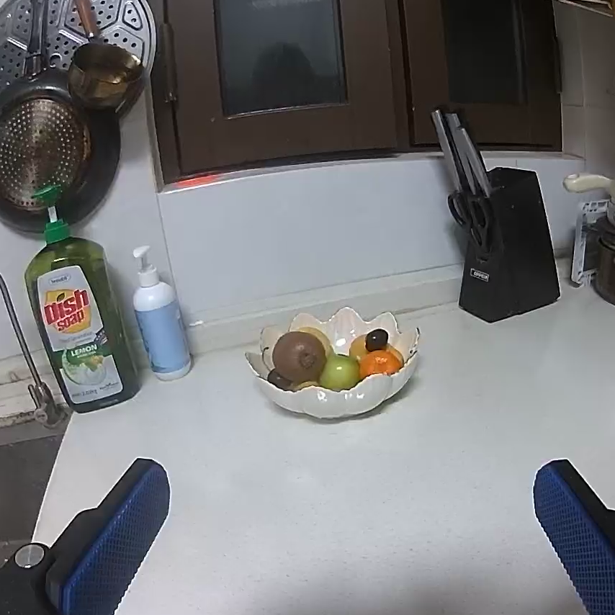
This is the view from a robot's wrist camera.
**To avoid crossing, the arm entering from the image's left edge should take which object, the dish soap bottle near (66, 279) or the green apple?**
the dish soap bottle

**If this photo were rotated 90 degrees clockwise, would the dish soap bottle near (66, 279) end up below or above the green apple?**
above

